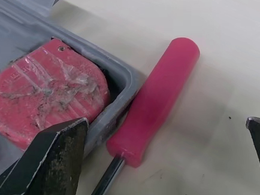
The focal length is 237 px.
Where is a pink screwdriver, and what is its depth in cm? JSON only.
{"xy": [154, 109], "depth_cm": 12.9}
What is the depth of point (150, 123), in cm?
12.4
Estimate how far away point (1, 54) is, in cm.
14.9
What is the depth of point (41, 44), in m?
0.159
